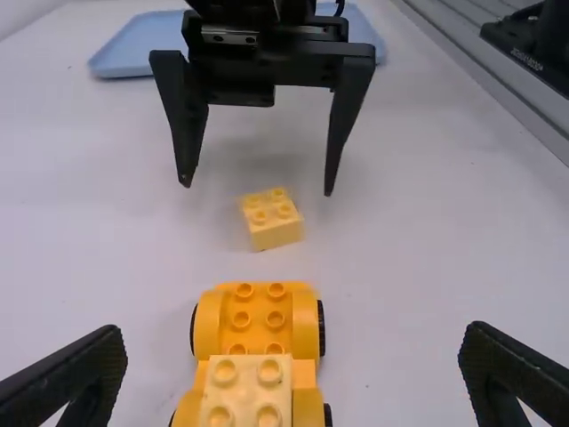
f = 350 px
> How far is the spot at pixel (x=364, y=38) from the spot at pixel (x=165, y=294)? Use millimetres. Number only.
454
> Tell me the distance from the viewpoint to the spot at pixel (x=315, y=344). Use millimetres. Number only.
153
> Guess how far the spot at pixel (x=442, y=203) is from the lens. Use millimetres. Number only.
252
